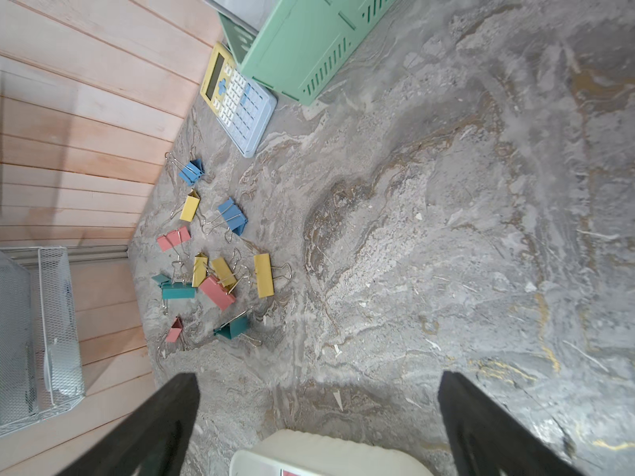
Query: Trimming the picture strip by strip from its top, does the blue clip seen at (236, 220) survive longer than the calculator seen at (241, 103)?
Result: yes
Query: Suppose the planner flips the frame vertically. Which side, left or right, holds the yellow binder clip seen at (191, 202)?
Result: left
